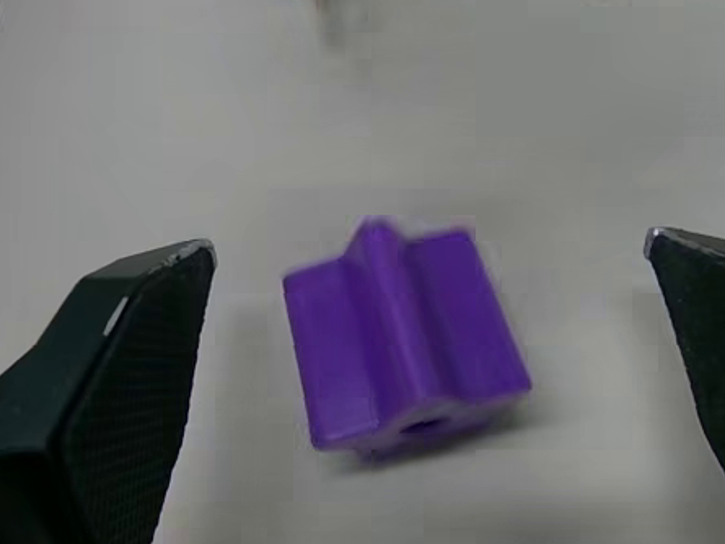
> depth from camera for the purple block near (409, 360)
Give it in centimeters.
9 cm
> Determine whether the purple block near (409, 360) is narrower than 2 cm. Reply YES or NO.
NO
